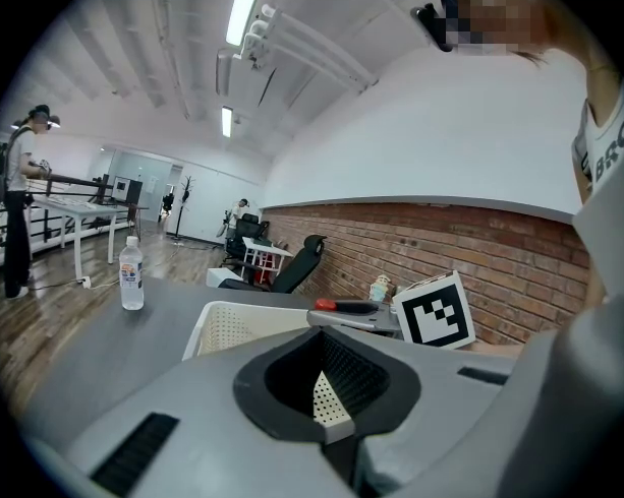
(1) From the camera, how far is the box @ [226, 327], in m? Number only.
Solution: 0.287
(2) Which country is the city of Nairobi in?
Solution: Kenya.
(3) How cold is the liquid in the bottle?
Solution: Can't tell from a photo.
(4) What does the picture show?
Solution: A wide-angle view from a gripper over a grey table in a large room with brick and white walls, with people and furniture around.
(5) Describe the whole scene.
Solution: A gripper is held over a grey table with a clear bottle, a pale perforated basket and a black-and-white square marker on it. Behind it is a bright room with a wood-look floor, a low brick wall below a white wall, and some desks and black chairs. A person stands at the left, and another is partly visible close by on the right.
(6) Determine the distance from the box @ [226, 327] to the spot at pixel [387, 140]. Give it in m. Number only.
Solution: 1.308
